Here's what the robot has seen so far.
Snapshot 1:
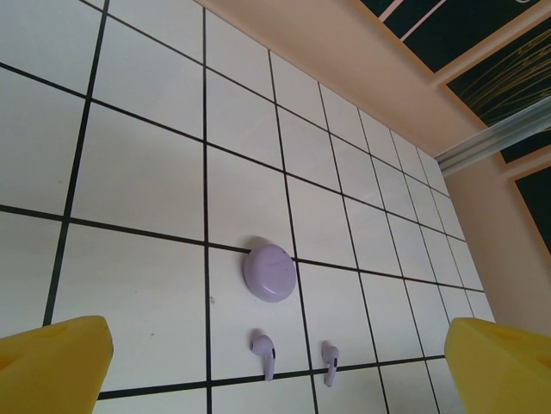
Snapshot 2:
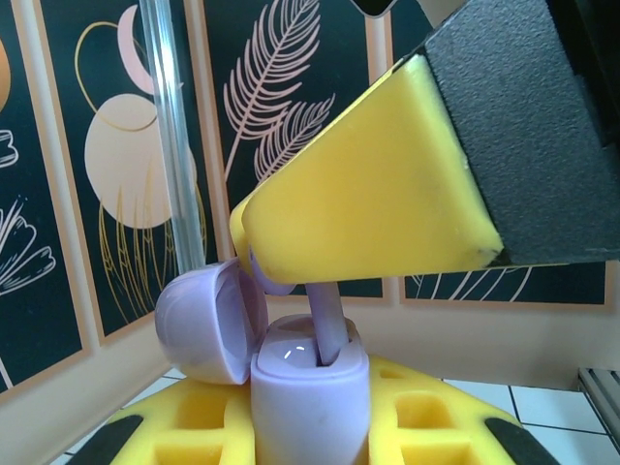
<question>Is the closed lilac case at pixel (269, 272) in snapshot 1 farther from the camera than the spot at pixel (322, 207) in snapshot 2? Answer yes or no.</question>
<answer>yes</answer>
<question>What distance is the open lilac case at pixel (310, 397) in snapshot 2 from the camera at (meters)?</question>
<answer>0.058 metres</answer>
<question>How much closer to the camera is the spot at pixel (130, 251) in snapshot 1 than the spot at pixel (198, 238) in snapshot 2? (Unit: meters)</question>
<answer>0.599 metres</answer>
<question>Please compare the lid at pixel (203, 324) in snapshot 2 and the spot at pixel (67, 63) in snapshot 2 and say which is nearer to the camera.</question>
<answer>the lid at pixel (203, 324) in snapshot 2</answer>
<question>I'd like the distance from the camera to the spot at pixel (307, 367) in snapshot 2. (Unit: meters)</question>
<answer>0.063 metres</answer>
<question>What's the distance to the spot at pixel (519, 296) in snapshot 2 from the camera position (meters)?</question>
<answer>0.640 metres</answer>
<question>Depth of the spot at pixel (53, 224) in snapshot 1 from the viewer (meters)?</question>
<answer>0.205 metres</answer>
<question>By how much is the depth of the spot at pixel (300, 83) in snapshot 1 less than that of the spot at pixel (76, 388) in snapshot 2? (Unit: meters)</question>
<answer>0.104 metres</answer>
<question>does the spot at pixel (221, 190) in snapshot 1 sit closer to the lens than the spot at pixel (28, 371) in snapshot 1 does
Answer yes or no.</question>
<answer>no</answer>
